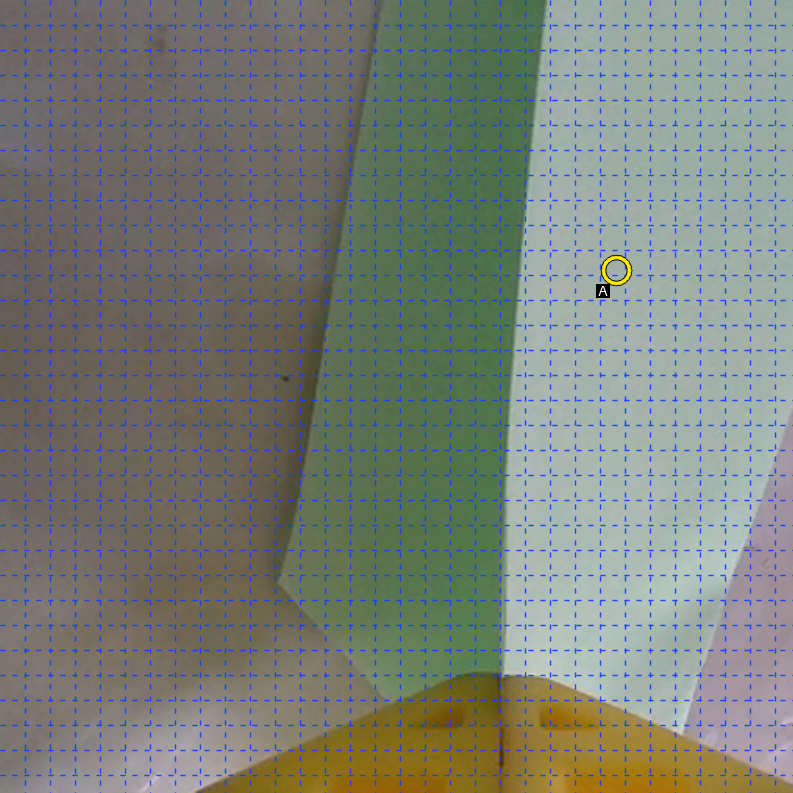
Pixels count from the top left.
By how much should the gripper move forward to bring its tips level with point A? ~3.8 centimeters
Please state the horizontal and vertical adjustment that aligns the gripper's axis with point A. 1.5 centimeters to the right and 3.9 centimeters up
